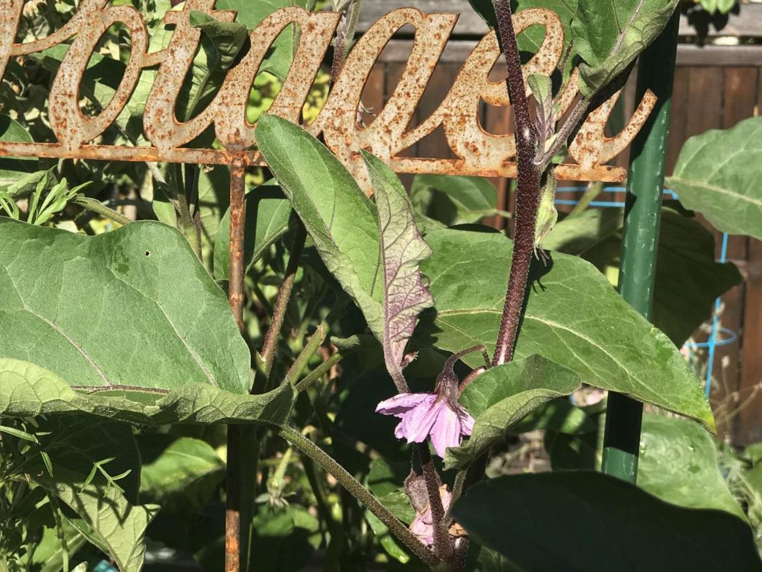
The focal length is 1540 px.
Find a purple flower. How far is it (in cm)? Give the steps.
Pixel: (429, 419)
Edges: (378, 406), (472, 429)
Span in pixels = sqrt((472 - 378)^2 + (429 - 406)^2) = 97 px
Real span ≈ 4.6 cm
Depth = focal length * real span / span in pixels = 1540 * 4.6 / 97 = 73.0 cm
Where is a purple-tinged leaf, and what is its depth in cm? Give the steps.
Pixel: (397, 265)
Edges: (382, 161), (405, 391)
Span in pixels = sqrt((405 - 382)^2 + (391 - 161)^2) = 231 px
Real span ≈ 10.9 cm
Depth = focal length * real span / span in pixels = 1540 * 10.9 / 231 = 72.7 cm
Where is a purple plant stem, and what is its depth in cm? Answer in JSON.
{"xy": [520, 150], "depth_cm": 74.8}
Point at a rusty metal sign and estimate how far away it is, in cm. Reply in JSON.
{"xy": [184, 48], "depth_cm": 84.5}
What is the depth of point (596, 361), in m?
0.76
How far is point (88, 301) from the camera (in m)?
0.79
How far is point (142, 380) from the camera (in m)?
0.77
